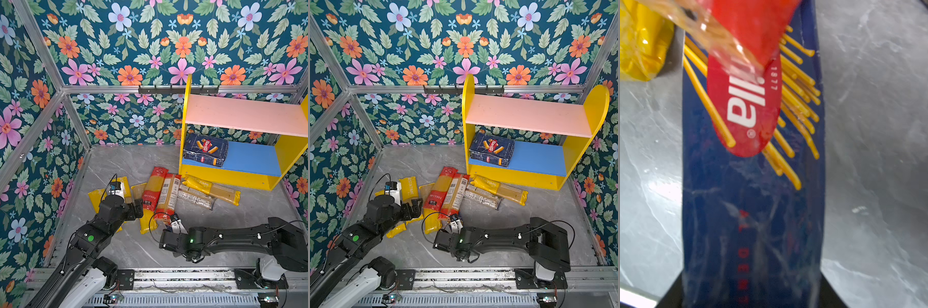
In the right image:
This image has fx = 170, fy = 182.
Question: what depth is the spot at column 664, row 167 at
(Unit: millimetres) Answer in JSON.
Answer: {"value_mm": 131}

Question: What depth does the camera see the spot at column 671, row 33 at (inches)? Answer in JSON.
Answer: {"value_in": 4.7}

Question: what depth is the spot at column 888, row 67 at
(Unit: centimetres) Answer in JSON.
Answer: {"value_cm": 15.9}

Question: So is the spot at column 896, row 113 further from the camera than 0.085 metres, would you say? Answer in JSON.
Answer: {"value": true}

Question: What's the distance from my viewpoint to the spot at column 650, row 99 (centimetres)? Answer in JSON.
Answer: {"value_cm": 12.6}

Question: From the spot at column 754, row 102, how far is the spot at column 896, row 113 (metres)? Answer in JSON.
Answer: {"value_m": 0.137}

